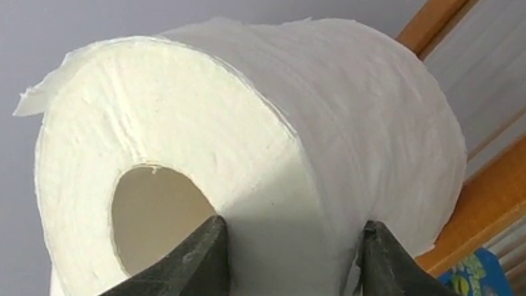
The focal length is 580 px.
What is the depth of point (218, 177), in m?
0.140
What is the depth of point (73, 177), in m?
0.160
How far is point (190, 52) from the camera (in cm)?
13.3
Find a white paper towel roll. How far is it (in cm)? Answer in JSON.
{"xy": [278, 126], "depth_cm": 12.9}
